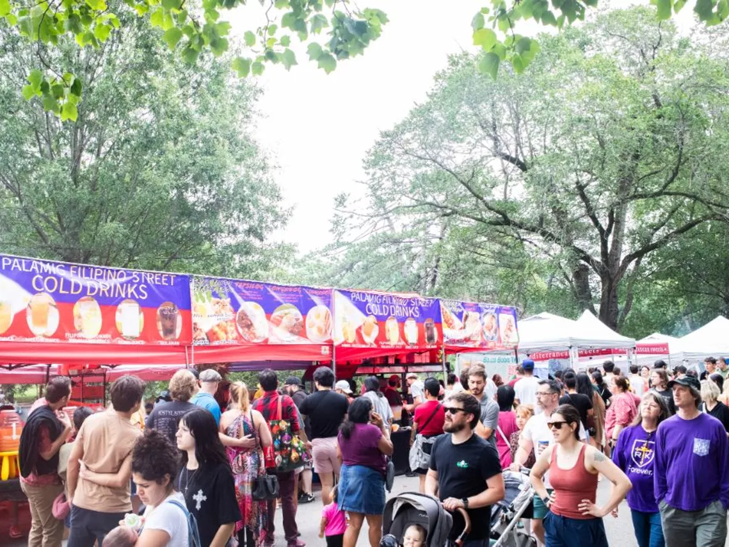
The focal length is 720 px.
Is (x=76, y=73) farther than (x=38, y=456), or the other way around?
(x=76, y=73)

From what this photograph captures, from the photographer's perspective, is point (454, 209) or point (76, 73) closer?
point (76, 73)

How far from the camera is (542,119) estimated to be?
2492cm

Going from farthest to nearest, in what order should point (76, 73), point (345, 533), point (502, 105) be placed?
point (502, 105) > point (76, 73) > point (345, 533)

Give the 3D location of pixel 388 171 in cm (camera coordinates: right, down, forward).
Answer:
(93, -401, 2848)

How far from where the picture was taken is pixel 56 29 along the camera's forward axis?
597 cm

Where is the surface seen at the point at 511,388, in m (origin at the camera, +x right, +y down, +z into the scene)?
(1.71, 1.34, 8.39)

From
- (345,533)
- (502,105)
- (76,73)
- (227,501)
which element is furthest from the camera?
(502,105)

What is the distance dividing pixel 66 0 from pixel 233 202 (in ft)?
56.6

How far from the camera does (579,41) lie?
31517 mm

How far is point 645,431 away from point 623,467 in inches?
14.6

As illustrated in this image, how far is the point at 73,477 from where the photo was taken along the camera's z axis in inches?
201

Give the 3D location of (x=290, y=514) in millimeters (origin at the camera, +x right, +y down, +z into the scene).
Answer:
(-787, 2577, 7719)

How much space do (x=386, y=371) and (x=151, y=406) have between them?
7.26 metres

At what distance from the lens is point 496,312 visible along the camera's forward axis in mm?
16751

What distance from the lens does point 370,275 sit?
30.1m

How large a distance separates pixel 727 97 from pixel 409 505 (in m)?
25.0

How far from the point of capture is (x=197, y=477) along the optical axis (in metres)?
4.78

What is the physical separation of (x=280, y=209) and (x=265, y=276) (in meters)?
2.34

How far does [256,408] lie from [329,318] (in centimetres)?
449

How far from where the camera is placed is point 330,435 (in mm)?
8213

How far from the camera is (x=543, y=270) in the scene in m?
25.5

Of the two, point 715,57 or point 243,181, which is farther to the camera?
point 715,57
